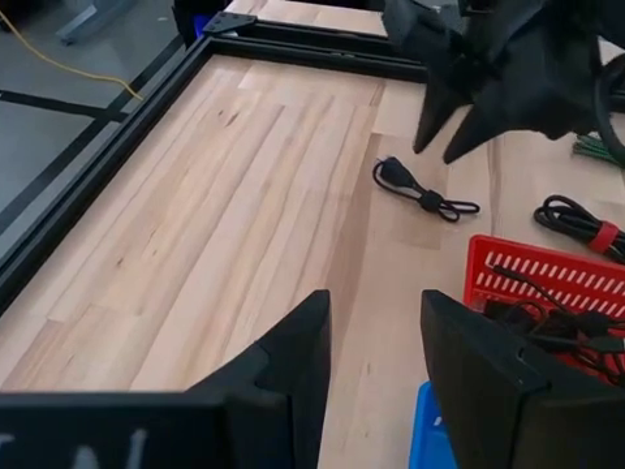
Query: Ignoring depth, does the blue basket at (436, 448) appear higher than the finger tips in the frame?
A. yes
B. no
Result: B.
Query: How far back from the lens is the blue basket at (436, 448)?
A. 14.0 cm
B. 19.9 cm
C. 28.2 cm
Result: C.
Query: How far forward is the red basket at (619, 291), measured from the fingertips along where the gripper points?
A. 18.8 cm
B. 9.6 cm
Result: A.
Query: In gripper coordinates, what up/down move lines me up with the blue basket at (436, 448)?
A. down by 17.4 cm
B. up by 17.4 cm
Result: A.
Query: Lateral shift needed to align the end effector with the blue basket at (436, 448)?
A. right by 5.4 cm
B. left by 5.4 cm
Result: A.
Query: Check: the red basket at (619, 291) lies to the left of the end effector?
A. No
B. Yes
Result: A.
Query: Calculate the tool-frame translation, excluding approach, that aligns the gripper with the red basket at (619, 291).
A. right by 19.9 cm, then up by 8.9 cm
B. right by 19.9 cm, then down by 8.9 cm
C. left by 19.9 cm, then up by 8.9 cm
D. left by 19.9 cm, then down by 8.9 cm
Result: B.
